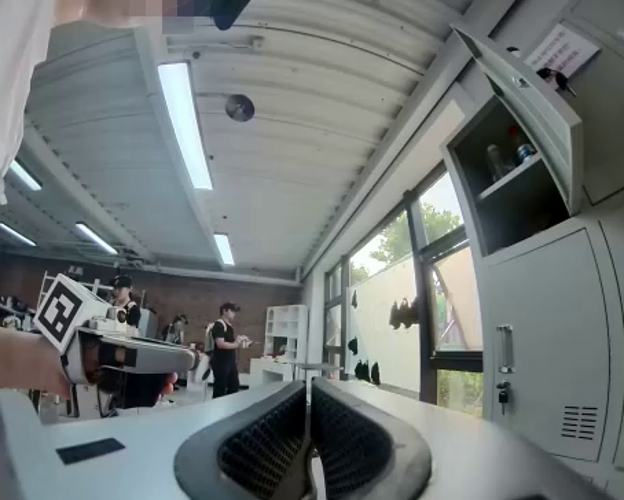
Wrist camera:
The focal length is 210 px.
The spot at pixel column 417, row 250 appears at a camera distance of 1.66 meters.
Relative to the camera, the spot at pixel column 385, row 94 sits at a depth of 1.39 meters.
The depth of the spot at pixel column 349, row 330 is 2.82 meters.
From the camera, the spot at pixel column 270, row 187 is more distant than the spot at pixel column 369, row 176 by 0.46 meters.
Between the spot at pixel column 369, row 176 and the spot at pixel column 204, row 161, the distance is 1.49 meters.
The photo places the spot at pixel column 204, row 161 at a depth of 1.58 meters.
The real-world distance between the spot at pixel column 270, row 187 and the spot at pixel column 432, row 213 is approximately 1.75 meters.
